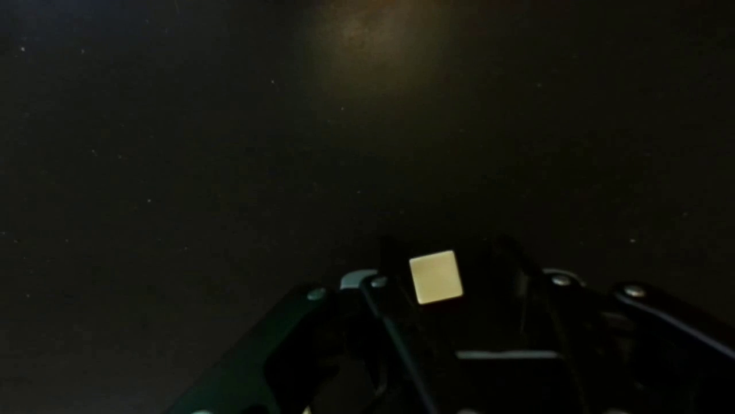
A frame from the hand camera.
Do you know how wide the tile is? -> approx. 0.8 inches
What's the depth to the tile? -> approx. 6.9 inches
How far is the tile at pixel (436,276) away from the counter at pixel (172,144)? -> approx. 5.1 inches
